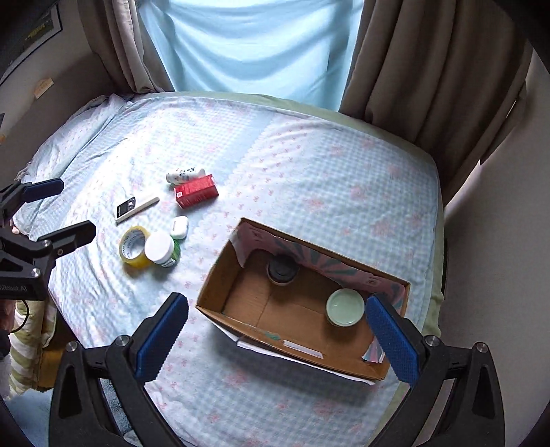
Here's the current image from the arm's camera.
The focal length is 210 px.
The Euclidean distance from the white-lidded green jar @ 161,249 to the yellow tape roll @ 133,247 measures 141 millimetres.
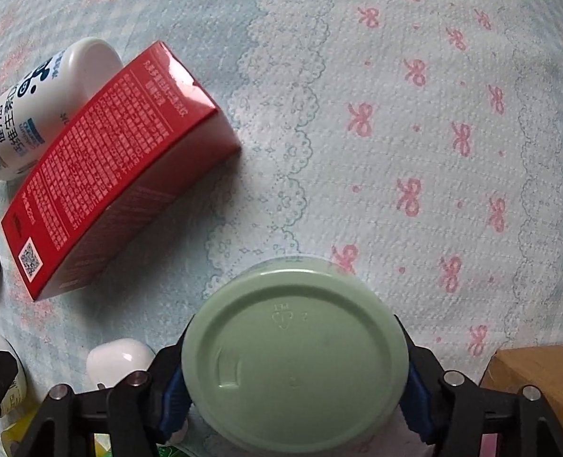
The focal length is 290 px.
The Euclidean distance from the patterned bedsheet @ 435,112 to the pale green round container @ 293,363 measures 118 millimetres.
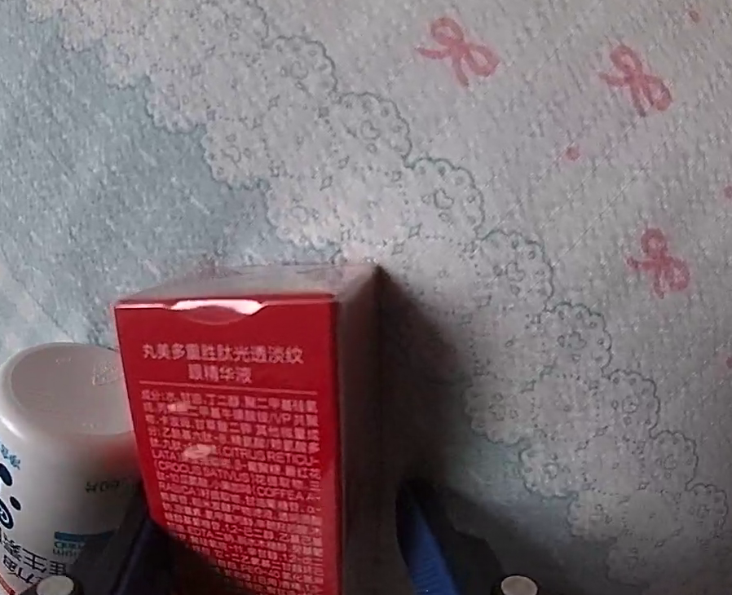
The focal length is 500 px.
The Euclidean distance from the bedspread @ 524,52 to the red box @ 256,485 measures 100 millimetres.
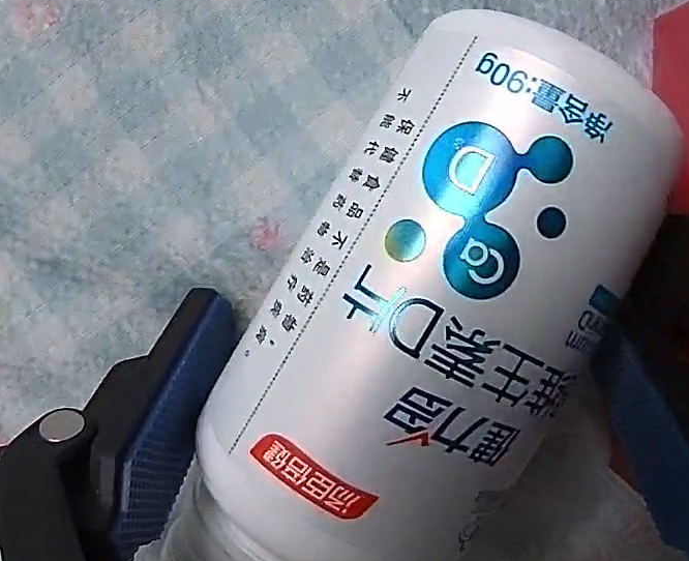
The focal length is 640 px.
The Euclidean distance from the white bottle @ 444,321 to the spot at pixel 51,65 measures 88 millimetres.
